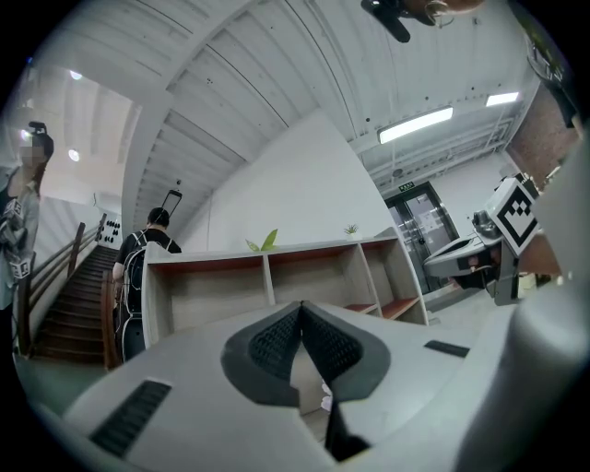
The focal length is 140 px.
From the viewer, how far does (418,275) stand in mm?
2404

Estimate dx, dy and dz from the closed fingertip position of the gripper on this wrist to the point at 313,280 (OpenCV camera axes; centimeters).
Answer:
(5.0, 10.8, 36.7)

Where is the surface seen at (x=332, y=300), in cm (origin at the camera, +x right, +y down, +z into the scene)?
(12.4, 23.2, 46.5)

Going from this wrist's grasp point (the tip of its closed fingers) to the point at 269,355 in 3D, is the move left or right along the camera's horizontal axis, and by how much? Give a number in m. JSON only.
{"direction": "left", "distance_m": 0.025}

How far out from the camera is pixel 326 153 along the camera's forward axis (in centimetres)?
99.7

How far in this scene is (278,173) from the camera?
3.995ft

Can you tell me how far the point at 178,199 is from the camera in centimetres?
150.3

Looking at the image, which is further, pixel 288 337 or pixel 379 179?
pixel 379 179

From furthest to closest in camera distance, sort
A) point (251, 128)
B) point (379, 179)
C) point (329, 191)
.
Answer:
point (379, 179), point (251, 128), point (329, 191)

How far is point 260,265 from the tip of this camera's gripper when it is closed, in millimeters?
342

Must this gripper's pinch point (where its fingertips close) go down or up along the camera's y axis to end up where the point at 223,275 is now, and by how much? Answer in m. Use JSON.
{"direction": "down", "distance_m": 0.071}

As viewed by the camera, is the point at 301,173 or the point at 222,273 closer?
the point at 222,273

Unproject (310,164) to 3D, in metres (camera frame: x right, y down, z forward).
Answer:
(0.102, -0.575, 1.053)

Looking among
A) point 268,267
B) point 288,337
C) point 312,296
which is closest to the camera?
point 288,337

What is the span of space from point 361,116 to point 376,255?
1.81 m

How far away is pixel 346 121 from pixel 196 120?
1.66 meters

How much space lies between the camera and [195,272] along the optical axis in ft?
1.20

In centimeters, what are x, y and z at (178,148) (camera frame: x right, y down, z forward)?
(-143.8, -104.6, 121.0)

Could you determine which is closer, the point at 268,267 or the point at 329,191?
the point at 268,267

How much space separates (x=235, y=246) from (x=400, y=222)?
11.120 feet

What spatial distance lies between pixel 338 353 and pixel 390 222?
77.8 cm

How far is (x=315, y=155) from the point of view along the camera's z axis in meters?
1.05

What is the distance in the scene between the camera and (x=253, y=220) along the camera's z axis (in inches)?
48.22

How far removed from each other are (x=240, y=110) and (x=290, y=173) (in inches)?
36.34

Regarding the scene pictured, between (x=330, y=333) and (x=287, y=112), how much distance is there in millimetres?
1813

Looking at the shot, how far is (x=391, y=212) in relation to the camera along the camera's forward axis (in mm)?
2956

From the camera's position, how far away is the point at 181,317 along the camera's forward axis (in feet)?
0.99
